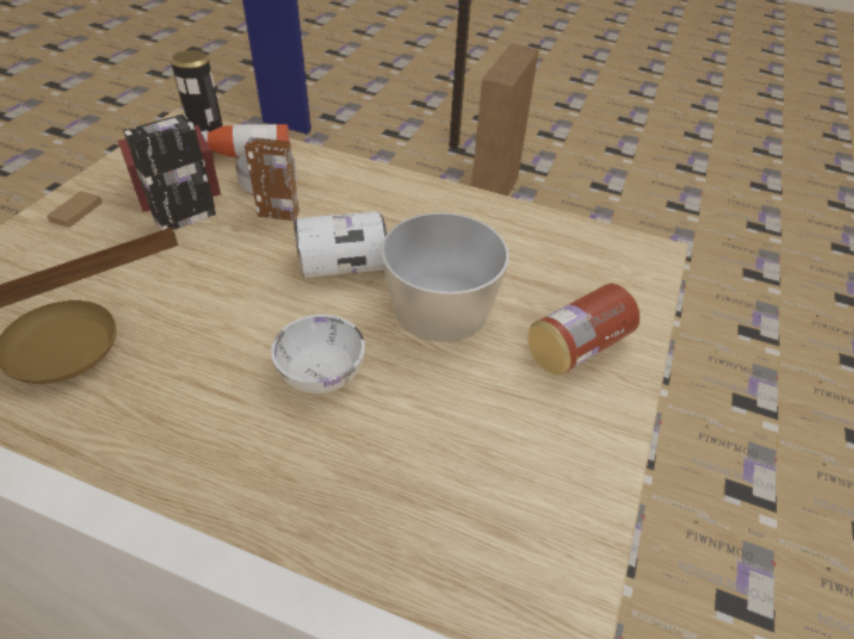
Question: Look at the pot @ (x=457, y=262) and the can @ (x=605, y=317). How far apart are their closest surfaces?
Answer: 5.2 centimetres.

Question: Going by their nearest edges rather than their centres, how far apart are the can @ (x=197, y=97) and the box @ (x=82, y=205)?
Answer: 18.1 centimetres.

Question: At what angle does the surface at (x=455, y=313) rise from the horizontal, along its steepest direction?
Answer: 82°.

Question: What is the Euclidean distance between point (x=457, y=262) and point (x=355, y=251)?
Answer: 13.1 centimetres.

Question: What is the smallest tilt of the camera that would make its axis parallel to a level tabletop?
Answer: 45°.

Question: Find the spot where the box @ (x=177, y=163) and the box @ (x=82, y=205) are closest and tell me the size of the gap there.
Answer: 9.0 centimetres.

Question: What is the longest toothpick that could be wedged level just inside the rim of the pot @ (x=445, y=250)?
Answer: 13.8 centimetres.

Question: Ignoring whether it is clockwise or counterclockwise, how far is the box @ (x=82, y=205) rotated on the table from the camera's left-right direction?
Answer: 69°.

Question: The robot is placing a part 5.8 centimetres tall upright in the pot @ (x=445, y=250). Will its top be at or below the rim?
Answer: Yes.

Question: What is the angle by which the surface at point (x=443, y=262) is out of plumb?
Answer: 10°.

